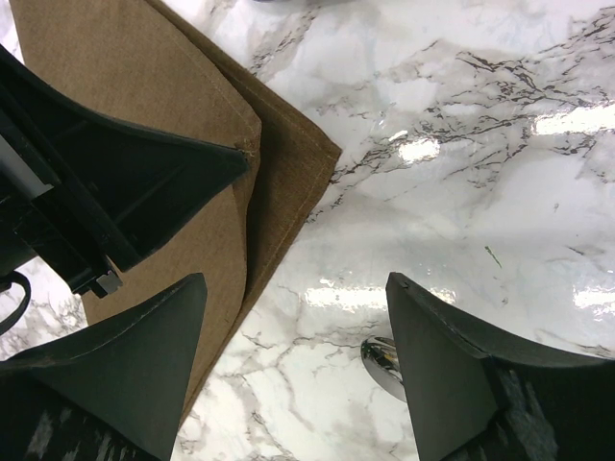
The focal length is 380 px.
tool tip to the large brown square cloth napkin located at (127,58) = 280 millimetres
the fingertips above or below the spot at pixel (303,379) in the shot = above
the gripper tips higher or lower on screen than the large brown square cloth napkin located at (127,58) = lower
